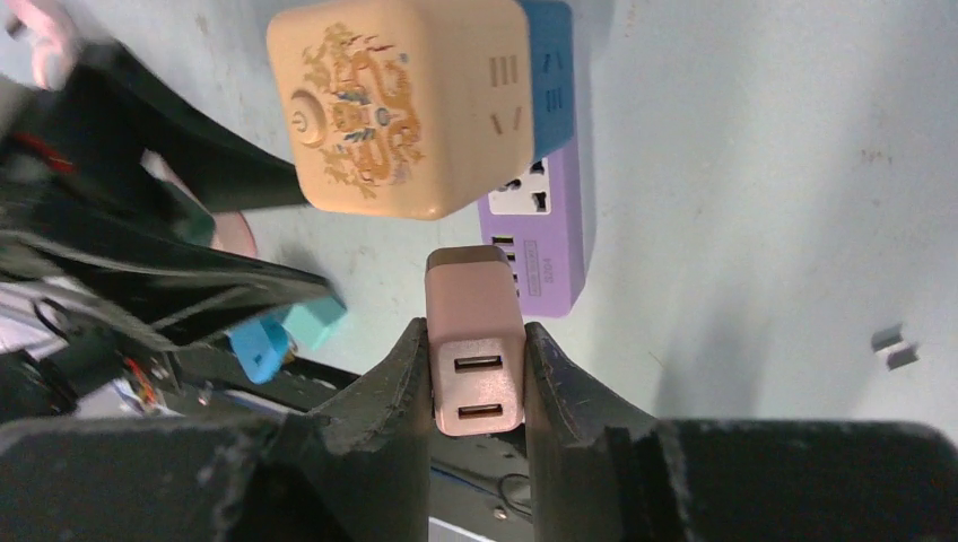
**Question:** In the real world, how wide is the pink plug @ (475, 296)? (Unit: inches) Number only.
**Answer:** 1.0

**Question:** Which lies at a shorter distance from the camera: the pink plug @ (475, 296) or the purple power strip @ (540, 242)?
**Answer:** pink plug

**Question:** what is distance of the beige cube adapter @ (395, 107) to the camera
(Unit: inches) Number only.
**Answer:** 4.8

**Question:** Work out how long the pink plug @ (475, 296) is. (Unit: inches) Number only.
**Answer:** 2.2

